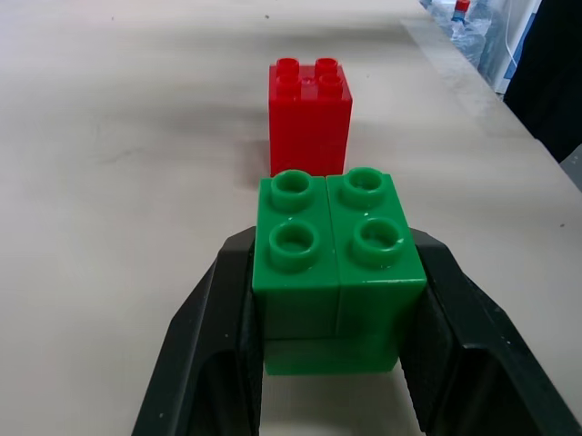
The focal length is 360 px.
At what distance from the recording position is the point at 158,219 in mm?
133

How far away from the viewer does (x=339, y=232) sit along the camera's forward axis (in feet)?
0.247

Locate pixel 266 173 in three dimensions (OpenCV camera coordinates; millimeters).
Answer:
(-10, -19, 155)

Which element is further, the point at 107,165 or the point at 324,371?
the point at 107,165

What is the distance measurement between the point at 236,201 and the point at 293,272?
0.079 metres

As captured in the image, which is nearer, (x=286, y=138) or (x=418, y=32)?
(x=286, y=138)

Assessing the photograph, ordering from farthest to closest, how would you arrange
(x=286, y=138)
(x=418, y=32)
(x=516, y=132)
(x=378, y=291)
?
(x=418, y=32) > (x=516, y=132) > (x=286, y=138) > (x=378, y=291)

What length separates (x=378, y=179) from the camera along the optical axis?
84mm

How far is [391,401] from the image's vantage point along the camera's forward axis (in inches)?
2.95

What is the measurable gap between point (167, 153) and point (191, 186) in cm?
2.8

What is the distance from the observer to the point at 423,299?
6.8 centimetres

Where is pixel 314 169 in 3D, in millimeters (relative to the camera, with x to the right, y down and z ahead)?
(9, -20, 144)

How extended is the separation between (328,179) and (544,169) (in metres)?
0.130

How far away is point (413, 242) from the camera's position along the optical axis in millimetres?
73

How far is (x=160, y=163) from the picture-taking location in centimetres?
15.8

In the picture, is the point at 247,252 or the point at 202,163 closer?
the point at 247,252

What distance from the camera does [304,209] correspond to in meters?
0.081

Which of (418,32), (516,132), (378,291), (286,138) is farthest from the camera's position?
(418,32)

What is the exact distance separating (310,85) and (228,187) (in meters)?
0.051

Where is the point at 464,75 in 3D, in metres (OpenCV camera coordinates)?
(0.116, -0.095, 0.237)

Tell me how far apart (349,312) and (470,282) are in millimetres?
24

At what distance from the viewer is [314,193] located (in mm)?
84

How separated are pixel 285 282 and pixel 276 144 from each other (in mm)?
81
